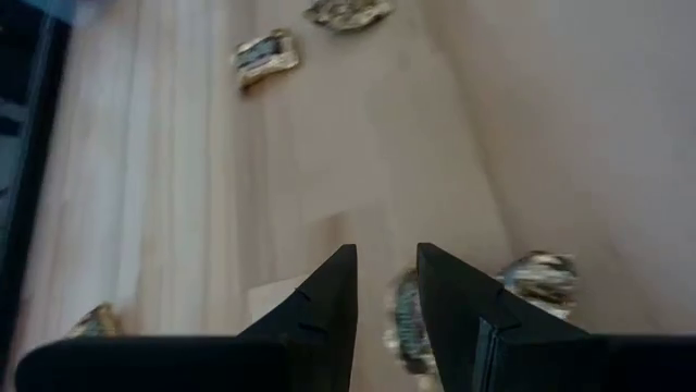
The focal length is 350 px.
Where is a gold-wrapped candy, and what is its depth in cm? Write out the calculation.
Position in the image: (353, 17)
Edges: (303, 15), (386, 15)
Apparent size = 386 - 303 = 83 px
Real size ~ 4.9 cm
Depth = focal length * real size / apparent size = 350 * 4.9 / 83 = 20.7 cm
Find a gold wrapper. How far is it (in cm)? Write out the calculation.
Position in the image: (266, 56)
Edges: (236, 69), (295, 45)
Apparent size = sqrt((295 - 236)**2 + (69 - 45)**2) = 64 px
Real size ~ 4.2 cm
Depth = focal length * real size / apparent size = 350 * 4.2 / 64 = 23.0 cm
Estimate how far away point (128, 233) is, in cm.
25.6
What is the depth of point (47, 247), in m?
0.31
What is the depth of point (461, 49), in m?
0.17
